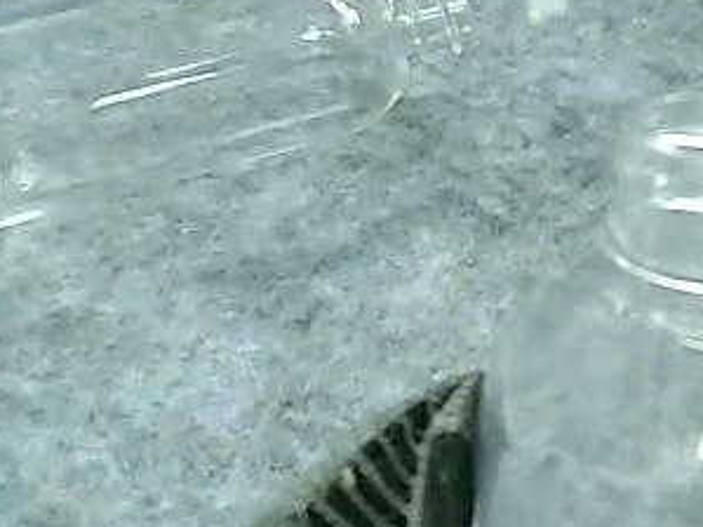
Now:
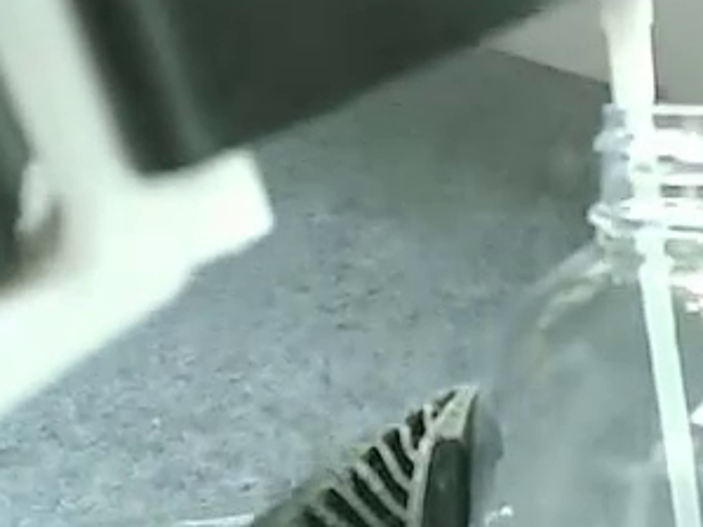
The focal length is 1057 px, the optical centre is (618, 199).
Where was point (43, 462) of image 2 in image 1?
out of view
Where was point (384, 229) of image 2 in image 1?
out of view
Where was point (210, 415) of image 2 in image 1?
out of view
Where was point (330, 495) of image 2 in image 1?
on the gripper
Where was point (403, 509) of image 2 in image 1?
on the gripper
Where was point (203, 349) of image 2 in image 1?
out of view
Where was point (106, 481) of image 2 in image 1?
out of view
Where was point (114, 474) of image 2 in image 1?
out of view
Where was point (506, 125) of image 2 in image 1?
out of view
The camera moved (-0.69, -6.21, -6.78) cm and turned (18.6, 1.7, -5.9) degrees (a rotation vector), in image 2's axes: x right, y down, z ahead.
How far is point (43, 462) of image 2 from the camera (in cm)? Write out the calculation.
In image 1: out of view, so can't triangulate
Depth by eye ~ 33.8 cm
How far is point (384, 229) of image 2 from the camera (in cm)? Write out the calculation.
In image 1: out of view, so can't triangulate
Depth by eye ~ 44.7 cm
